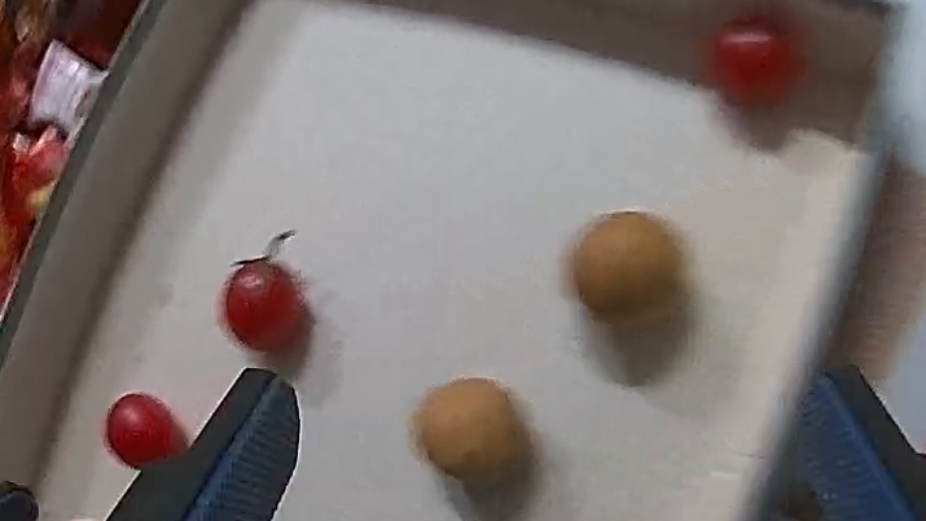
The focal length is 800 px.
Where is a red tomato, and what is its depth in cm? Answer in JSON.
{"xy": [758, 57], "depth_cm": 18.0}
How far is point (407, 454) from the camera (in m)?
0.187
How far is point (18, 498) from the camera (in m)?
0.168
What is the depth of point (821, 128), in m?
0.187
